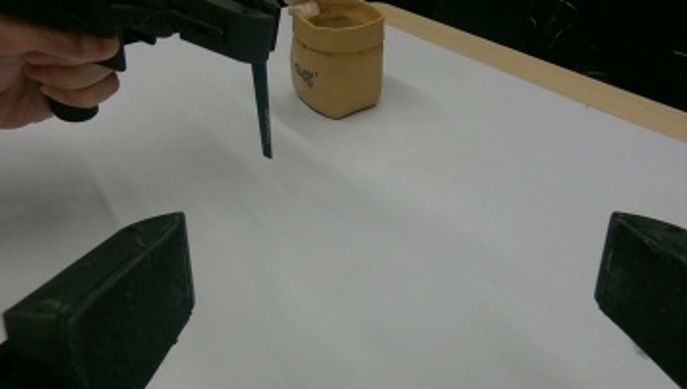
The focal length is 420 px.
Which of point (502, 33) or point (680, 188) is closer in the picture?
point (680, 188)

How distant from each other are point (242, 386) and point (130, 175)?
189mm

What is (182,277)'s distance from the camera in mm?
85

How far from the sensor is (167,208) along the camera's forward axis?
0.909 ft

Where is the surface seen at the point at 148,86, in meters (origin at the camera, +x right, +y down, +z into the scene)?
(-0.187, -0.104, 0.410)

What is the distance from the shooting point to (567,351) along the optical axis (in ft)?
0.630

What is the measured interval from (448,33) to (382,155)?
0.311m

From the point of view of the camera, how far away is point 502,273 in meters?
0.228

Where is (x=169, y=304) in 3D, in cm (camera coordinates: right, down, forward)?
(-3.3, 2.1, 7.9)

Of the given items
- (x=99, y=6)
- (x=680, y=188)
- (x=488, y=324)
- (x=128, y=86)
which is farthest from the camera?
(x=128, y=86)

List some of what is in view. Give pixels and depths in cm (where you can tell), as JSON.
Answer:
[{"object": "pen", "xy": [260, 105]}, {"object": "tan pouch-shaped holder", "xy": [335, 57], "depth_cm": 31.9}]

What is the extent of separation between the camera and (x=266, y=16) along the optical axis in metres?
0.180

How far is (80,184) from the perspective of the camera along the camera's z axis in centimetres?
29.9

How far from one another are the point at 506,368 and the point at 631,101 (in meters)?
0.352

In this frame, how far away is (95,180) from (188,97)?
124 millimetres

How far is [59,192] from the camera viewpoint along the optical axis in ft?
0.962

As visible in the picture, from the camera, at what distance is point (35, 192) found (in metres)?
0.294

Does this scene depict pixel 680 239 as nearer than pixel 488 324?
Yes
